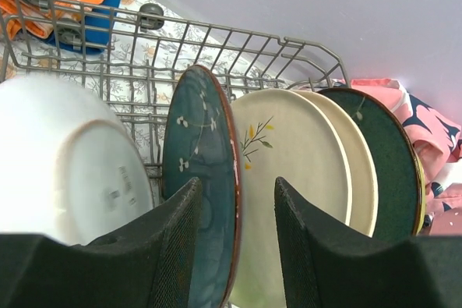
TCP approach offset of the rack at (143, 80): 10.1 in
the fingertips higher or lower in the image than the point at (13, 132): lower
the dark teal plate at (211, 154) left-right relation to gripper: left
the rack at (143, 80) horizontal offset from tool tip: 5.2 in to the left
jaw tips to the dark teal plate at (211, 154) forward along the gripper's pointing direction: 2.0 in
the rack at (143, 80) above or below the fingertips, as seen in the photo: above
